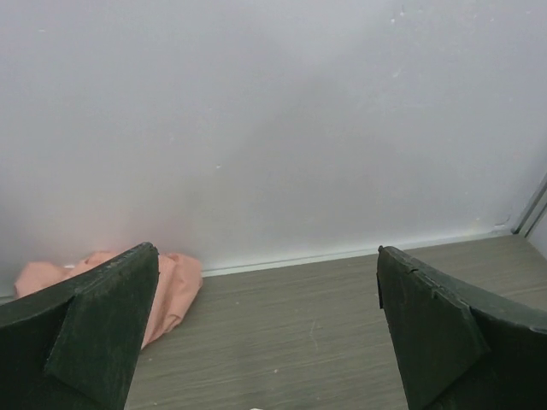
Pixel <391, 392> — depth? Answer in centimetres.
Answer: 56.6 cm
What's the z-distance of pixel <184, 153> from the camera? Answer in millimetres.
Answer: 579 mm
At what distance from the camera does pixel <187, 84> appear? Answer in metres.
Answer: 0.514 m
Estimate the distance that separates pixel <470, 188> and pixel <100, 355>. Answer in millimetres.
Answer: 812 mm
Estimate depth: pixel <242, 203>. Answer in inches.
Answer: 26.2 in
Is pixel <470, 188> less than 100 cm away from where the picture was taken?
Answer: yep
